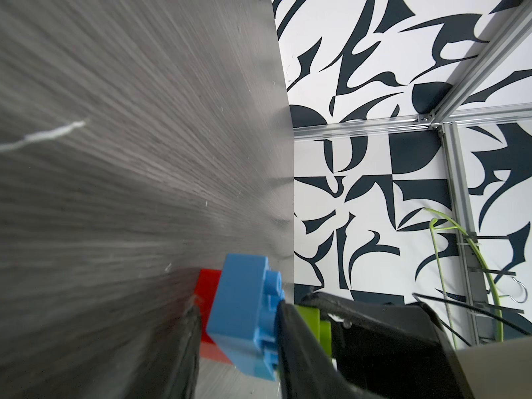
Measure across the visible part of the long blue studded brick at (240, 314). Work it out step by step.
Actual size ≈ 2.3 cm
Opposite edges: (211, 312), (274, 318)
Apparent size = √((274 − 211)² + (318 − 312)²) = 63 px
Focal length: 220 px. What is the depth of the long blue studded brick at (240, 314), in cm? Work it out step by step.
Depth = focal length × actual size ÷ apparent size = 220 × 2.3 ÷ 63 = 8.0 cm
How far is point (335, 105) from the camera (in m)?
0.666
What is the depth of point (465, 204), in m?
0.589
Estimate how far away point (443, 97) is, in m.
0.607
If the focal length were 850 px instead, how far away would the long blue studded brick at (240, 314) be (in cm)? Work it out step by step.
Depth = focal length × actual size ÷ apparent size = 850 × 2.3 ÷ 63 = 31.0 cm
